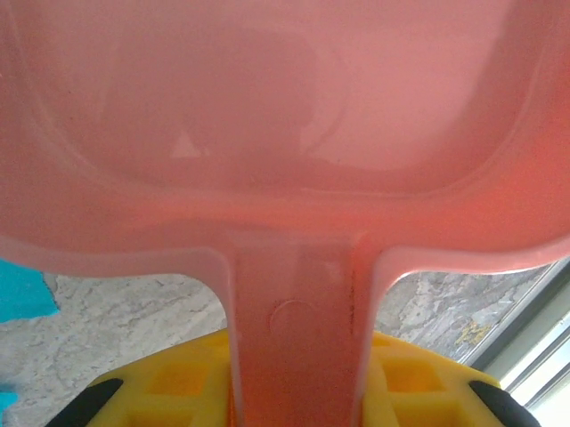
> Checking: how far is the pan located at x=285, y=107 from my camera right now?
3.4 in
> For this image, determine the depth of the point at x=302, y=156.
3.5 in
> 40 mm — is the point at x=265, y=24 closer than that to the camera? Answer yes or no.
no
